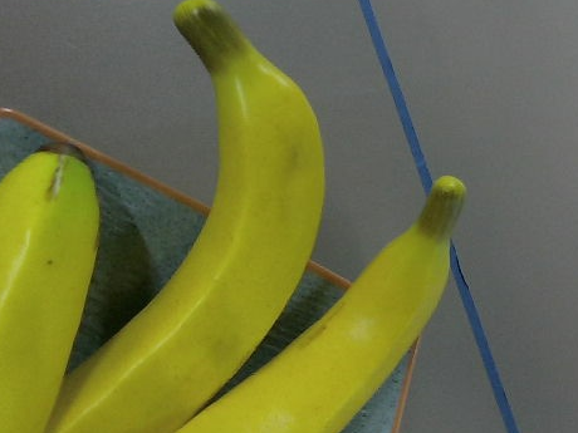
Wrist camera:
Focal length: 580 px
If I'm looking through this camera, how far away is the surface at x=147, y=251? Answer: 23.0 cm
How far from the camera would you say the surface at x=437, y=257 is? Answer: 22.8 cm
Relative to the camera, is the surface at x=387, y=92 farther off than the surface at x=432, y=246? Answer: yes
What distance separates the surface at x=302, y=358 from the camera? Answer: 21.6 cm
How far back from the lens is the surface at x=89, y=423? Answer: 18.8 cm
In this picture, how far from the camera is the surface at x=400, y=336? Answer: 22.4 cm
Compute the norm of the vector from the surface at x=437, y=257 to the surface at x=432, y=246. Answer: 0.5 cm
